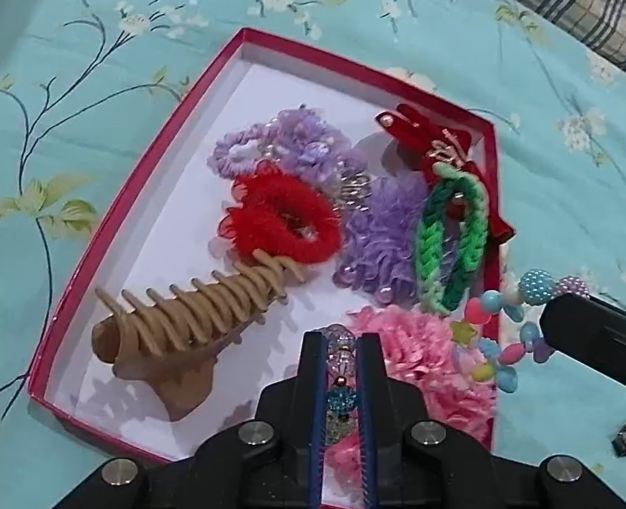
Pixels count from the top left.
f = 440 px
closer one (the surface at [414, 112], the red tray at [130, 191]): The red tray at [130, 191]
the surface at [205, 379] z-depth: 19.7 centimeters
depth order the surface at [460, 377] vs the surface at [434, 152] - farther: The surface at [434, 152]
depth of the surface at [611, 340]: 10.8 centimeters
depth at the surface at [387, 393]: 9.2 centimeters
measured depth of the surface at [370, 84]: 31.8 centimeters
